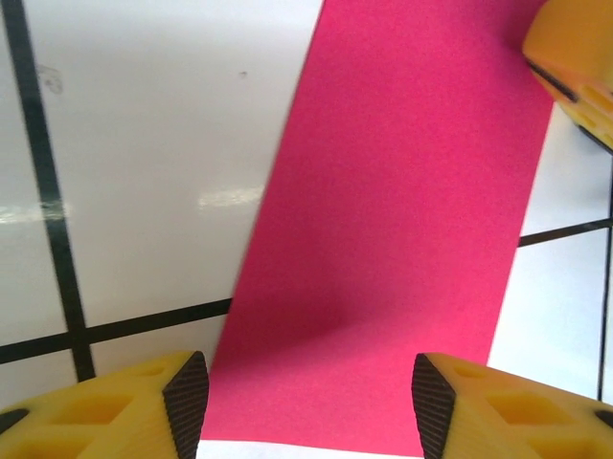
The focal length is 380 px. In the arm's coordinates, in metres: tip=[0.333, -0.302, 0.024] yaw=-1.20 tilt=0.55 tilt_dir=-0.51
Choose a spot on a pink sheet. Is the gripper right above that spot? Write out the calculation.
Pink sheet: pixel (377, 262)
Going straight down, the gripper lands at: (288, 347)
Gap right in the image ≈ 0.029 m
Gap up in the image ≈ 0.022 m
Image right, in the arm's axes = (cos(yaw), sin(yaw)) = (cos(-1.20), sin(-1.20)) = (0.362, -0.932)
Image up, in the arm's axes = (-sin(yaw), cos(yaw)) = (0.932, 0.362)
Move = gap right * image right + gap up * image up = 0.029 * (0.362, -0.932) + 0.022 * (0.932, 0.362) = (0.031, -0.019) m
Goal = tip + move = (0.333, -0.302) + (0.031, -0.019) = (0.364, -0.321) m
Length of the move = sqrt(0.031^2 + (-0.019)^2) = 0.036 m
Lined up (within 0.02 m)? 0.036 >= 0.02, so no
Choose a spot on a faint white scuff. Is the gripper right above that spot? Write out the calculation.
Faint white scuff: pixel (224, 198)
Going straight down, the gripper lands at: (288, 347)
Gap right in the image ≈ -0.017 m
Gap up in the image ≈ 0.043 m
Image right, in the arm's axes = (cos(yaw), sin(yaw)) = (cos(-1.20), sin(-1.20)) = (0.362, -0.932)
Image up, in the arm's axes = (-sin(yaw), cos(yaw)) = (0.932, 0.362)
Move = gap right * image right + gap up * image up = -0.017 * (0.362, -0.932) + 0.043 * (0.932, 0.362) = (0.034, 0.031) m
Goal = tip + move = (0.333, -0.302) + (0.034, 0.031) = (0.367, -0.271) m
Length of the move = sqrt(0.034^2 + 0.031^2) = 0.046 m
Lined up (within 0.02 m)? 0.046 >= 0.02, so no
